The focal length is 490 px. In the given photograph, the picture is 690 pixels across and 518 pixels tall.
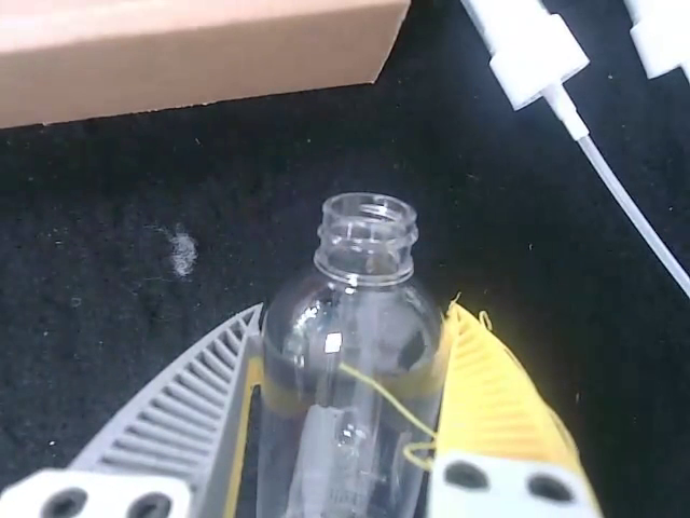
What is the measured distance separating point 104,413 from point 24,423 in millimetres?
26

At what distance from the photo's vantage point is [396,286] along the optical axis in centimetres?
12.0

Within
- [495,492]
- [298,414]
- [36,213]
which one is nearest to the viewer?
[495,492]

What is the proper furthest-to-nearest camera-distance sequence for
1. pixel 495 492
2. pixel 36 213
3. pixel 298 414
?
pixel 36 213, pixel 298 414, pixel 495 492

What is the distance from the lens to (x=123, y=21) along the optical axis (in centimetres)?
10.0

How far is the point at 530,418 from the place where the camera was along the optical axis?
9.3cm

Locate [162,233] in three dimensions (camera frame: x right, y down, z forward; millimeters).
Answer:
(-54, -6, 157)

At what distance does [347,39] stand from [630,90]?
10.4 centimetres

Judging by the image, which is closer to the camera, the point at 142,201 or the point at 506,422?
the point at 506,422

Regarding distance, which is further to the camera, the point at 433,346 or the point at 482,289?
the point at 482,289

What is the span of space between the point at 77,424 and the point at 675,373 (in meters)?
0.19

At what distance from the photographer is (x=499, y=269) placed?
16.0 cm

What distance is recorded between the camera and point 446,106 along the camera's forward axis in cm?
16.0

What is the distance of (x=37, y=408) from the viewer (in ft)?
0.51

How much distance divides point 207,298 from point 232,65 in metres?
0.07

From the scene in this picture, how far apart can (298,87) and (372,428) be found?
99 millimetres

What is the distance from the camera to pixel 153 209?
157mm

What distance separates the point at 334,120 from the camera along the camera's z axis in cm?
15.9

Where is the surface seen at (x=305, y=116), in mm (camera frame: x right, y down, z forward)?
(-9, -44, 159)

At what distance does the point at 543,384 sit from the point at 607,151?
3.10 inches

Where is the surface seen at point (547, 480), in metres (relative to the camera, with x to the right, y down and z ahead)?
(0.034, 0.036, 0.078)

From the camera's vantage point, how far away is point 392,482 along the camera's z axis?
0.390 feet

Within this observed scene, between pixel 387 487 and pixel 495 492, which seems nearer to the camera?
pixel 495 492
